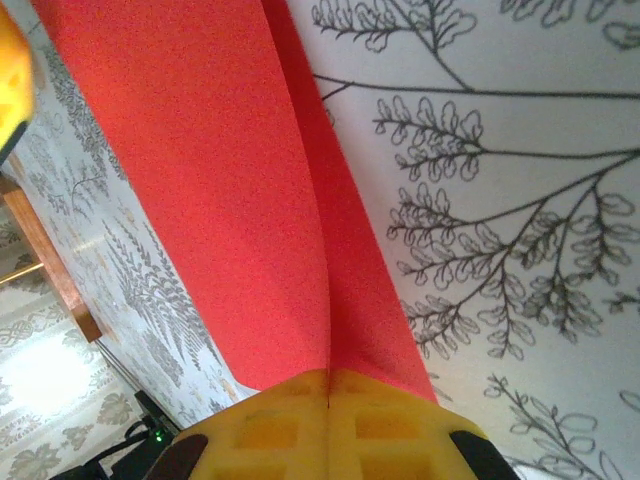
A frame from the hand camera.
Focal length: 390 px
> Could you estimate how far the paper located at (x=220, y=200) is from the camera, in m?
Around 0.111 meters
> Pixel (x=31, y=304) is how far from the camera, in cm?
Around 58.8 centimeters
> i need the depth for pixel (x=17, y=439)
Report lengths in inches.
Around 23.7 inches
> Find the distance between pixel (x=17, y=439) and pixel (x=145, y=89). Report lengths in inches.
Around 29.0 inches
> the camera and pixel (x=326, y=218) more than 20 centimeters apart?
No
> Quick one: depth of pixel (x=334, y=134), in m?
Around 0.073 meters
